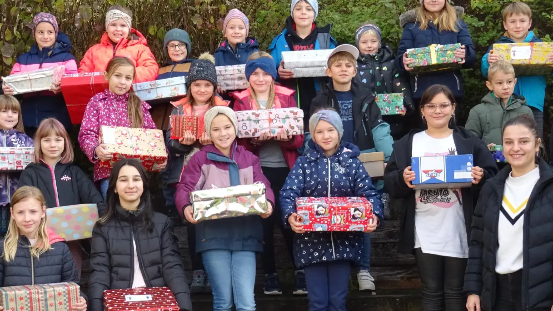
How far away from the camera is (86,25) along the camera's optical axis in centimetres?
793

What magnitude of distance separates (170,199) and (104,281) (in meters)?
1.47

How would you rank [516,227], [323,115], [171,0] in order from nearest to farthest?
[516,227]
[323,115]
[171,0]

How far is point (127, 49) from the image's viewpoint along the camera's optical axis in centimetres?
668

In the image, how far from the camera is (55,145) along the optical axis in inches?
221

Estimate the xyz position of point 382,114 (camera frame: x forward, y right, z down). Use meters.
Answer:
(6.60, 0.96, -0.37)

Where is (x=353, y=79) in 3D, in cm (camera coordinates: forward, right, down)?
(654, 69, -69)

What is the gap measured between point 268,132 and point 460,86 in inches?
83.3

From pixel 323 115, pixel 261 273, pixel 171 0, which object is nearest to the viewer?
pixel 323 115

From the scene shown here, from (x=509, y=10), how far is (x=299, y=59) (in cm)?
201

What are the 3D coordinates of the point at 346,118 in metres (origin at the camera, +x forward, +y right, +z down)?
(6.07, 0.58, -0.31)

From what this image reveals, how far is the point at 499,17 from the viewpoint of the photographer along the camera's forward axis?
25.3ft

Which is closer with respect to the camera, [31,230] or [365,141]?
[31,230]

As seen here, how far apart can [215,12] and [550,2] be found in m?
3.56

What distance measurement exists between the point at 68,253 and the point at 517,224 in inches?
115

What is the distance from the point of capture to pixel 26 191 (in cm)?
483

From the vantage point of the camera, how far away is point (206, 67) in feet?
19.7

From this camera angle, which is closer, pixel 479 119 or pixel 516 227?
pixel 516 227

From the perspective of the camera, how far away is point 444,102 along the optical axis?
5225 mm

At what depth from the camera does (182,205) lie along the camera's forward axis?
520 cm

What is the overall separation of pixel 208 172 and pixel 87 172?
8.34 feet

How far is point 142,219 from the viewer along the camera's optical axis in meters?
5.00
